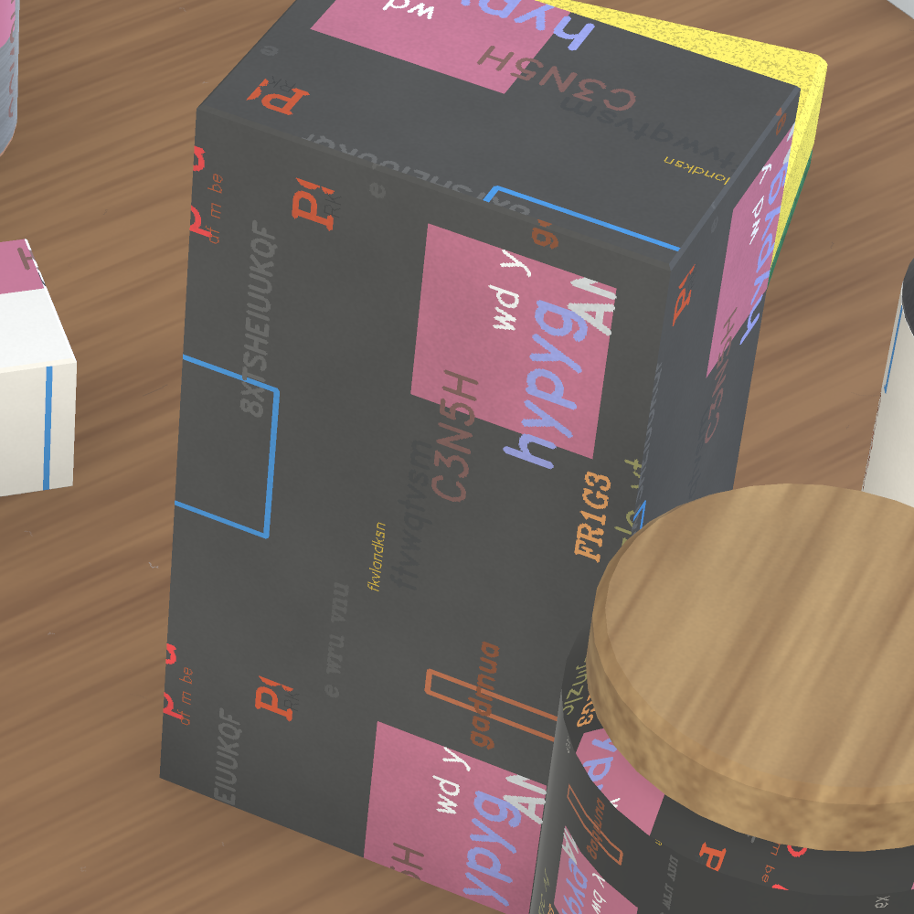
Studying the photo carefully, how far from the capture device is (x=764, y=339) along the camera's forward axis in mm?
1007

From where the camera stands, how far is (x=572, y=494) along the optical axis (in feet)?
2.549

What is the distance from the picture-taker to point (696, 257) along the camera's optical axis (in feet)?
2.462

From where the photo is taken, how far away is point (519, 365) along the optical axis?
0.764m

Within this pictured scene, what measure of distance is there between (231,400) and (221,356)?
10mm

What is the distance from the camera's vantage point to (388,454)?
79.1 cm

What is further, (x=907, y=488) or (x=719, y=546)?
(x=907, y=488)

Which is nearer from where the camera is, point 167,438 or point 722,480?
point 722,480

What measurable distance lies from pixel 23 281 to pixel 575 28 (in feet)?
0.640

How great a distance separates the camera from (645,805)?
69.9cm

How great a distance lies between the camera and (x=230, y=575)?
32.63 inches

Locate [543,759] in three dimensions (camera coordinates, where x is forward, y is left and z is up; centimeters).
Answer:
(82.1, -1.7, -6.0)

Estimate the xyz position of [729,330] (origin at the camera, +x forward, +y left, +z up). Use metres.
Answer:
(0.796, -0.053, 0.024)

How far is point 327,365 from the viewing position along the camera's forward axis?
785mm

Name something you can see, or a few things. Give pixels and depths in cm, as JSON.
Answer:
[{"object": "box", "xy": [444, 401], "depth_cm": 77.7}]

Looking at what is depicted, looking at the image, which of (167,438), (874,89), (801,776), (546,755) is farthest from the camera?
(874,89)

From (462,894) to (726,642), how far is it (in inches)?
6.52

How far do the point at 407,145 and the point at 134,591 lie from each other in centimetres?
19.3
